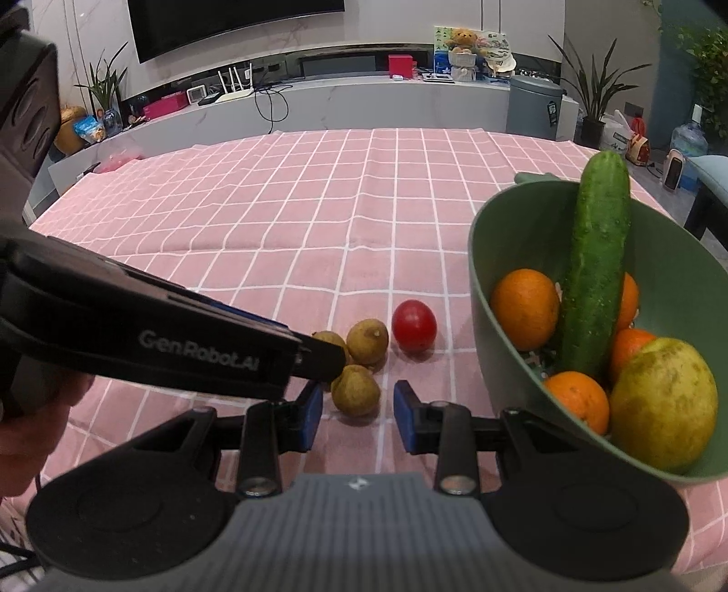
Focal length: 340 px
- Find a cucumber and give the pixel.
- (596, 269)
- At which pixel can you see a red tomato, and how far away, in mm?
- (414, 326), 188 millimetres
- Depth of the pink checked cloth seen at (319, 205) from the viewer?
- 331 millimetres.
